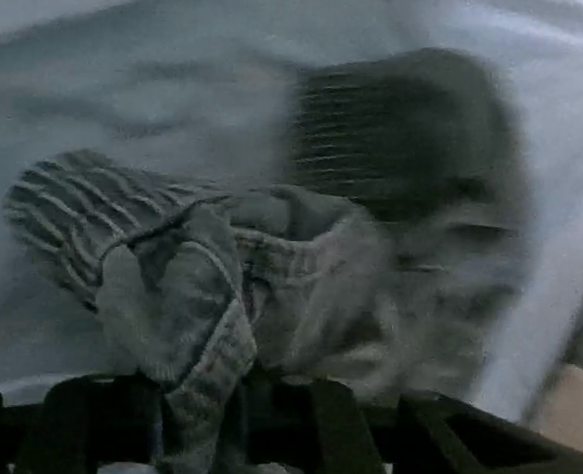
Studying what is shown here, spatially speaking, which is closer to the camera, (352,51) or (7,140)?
(7,140)

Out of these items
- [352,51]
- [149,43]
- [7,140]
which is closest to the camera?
[7,140]

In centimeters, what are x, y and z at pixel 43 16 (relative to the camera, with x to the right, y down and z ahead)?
(-8.6, -7.8, 17.6)

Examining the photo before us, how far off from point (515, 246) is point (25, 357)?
24.0cm

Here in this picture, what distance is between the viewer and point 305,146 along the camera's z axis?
294 mm

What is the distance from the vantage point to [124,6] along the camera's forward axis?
20.6cm

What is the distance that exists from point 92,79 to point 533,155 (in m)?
0.530

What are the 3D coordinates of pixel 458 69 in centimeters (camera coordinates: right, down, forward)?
(8.5, -8.1, 26.6)

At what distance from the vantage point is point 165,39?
231 millimetres

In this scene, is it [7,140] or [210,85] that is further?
[210,85]

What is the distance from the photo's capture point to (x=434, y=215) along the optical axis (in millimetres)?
272

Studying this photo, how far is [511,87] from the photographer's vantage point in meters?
0.510

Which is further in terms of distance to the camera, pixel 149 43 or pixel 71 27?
pixel 149 43

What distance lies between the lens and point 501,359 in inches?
28.85

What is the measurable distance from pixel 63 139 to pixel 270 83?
11.6 centimetres

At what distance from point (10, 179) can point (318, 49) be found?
180 millimetres

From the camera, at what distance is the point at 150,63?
22.9 cm

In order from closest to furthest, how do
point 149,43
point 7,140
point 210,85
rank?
point 7,140 < point 149,43 < point 210,85

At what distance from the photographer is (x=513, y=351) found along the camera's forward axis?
771 millimetres

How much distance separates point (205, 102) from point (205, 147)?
0.021m

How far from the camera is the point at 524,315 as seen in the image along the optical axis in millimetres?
746

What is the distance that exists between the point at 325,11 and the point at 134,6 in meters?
0.124

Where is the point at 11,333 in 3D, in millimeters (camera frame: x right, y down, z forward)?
(-113, 41, 211)
